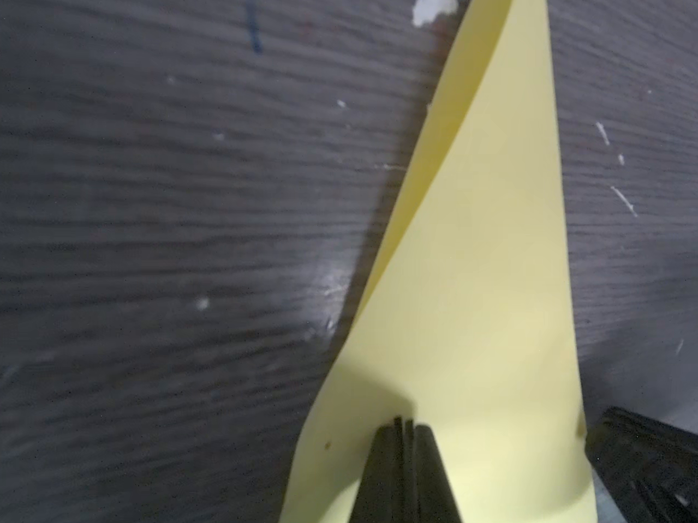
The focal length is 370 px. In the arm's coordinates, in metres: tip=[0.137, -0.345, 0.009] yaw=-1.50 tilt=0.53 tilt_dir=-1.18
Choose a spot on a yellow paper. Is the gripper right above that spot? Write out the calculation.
Yellow paper: pixel (479, 267)
Spot straight below the gripper: (390, 453)
Error right in the image ~ 0.022 m
Error up in the image ~ 0.047 m
Image right, in the arm's axes = (cos(yaw), sin(yaw)) = (cos(-1.50), sin(-1.50)) = (0.071, -0.997)
Image up, in the arm's axes = (-sin(yaw), cos(yaw)) = (0.997, 0.071)
Move = error right * image right + error up * image up = 0.022 * (0.071, -0.997) + 0.047 * (0.997, 0.071) = (0.048, -0.019) m
Target = tip + move = (0.137, -0.345) + (0.048, -0.019) = (0.185, -0.364) m
Distance to move = sqrt(0.048**2 + (-0.019)**2) = 0.052 m
Lined up (within 0.02 m)? 0.052 >= 0.02, so no
